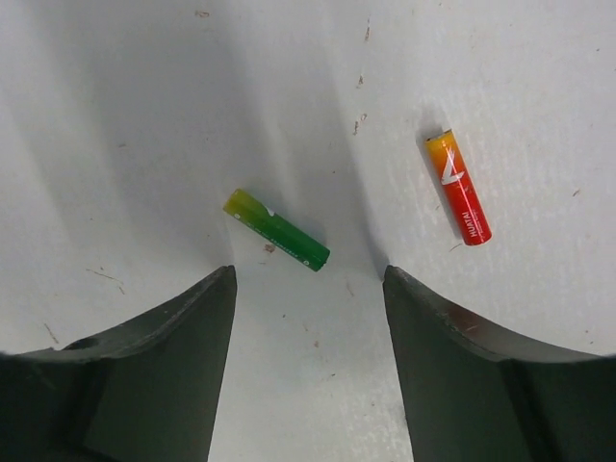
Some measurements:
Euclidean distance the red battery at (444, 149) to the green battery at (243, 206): 7.5 cm
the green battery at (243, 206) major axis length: 4.4 cm
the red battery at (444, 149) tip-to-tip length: 4.3 cm
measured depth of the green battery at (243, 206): 14.2 cm
